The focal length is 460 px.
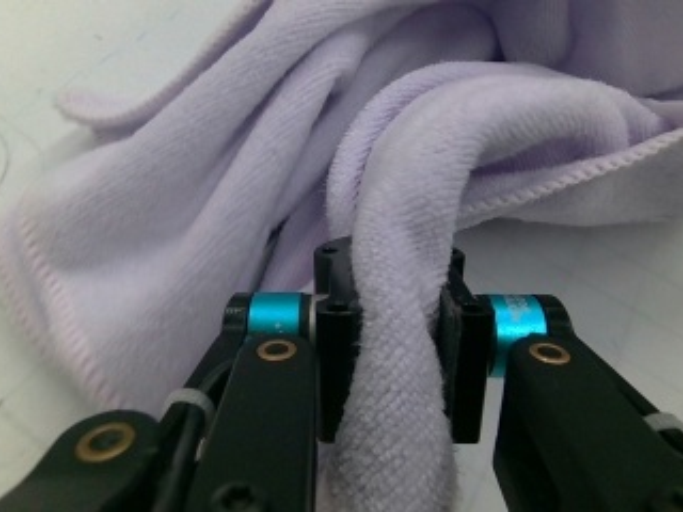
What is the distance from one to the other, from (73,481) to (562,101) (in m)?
0.111

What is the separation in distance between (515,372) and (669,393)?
11.2 cm

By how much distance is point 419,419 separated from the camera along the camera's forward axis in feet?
0.255

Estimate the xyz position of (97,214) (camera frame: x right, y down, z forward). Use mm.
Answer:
(-61, -10, 114)

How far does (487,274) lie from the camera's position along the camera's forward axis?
160mm

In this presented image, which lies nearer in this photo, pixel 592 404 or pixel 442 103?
pixel 592 404

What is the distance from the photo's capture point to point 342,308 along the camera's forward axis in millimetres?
82

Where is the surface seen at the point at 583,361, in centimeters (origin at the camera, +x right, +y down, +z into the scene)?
(3.7, 1.6, 7.0)

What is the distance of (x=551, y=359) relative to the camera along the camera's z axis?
0.071m

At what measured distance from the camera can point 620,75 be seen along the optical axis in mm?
166

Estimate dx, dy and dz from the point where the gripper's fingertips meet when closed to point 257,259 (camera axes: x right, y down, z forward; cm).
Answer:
(-3.3, -0.7, 1.8)

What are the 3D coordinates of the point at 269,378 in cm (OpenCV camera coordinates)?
(-1.0, 1.7, 6.6)

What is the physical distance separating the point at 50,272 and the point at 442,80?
112 millimetres

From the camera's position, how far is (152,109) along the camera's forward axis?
0.161 metres

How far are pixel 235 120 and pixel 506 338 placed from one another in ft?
0.288

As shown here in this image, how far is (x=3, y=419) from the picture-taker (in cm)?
12.1

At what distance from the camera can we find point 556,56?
0.171 m

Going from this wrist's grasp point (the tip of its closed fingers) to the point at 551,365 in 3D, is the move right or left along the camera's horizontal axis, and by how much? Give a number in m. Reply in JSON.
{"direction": "right", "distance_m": 0.022}

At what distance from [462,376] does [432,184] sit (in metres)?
0.037

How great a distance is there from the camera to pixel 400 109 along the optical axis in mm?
118

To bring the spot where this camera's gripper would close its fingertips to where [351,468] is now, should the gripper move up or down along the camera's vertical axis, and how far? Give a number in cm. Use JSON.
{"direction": "down", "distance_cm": 2.8}

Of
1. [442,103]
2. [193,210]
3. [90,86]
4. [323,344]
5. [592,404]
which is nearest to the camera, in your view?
[592,404]

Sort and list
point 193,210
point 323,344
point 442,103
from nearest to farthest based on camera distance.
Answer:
point 323,344 < point 442,103 < point 193,210

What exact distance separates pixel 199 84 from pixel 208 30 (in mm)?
105

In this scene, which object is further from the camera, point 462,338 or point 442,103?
point 442,103

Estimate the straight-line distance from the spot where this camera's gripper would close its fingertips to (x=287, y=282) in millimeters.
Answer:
37

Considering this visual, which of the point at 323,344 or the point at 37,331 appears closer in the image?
the point at 323,344
